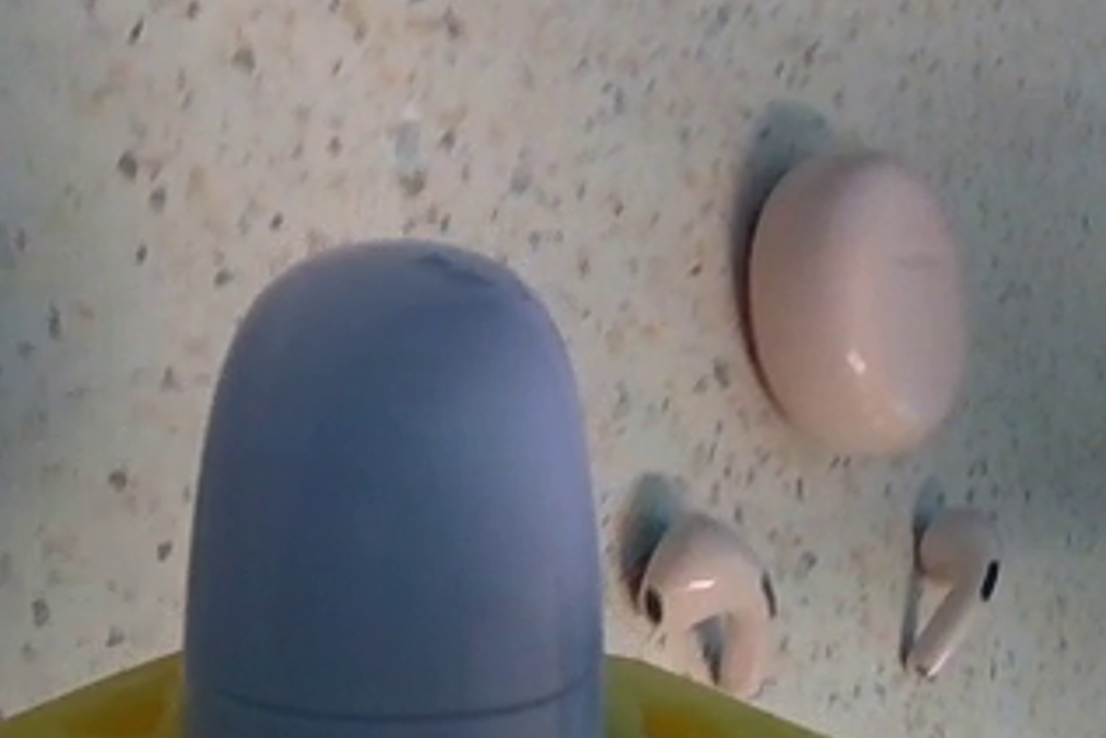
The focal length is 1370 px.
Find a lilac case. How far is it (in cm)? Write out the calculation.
Location: (390, 557)
Endpoints: (187, 655), (600, 655)
Size in pixels = 600 − 187 = 413 px
Actual size ≈ 1.9 cm
Depth = focal length × actual size ÷ size in pixels = 1370 × 1.9 ÷ 413 = 6.3 cm
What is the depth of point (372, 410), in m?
0.061
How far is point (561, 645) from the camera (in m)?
0.061
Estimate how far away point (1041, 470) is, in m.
0.302
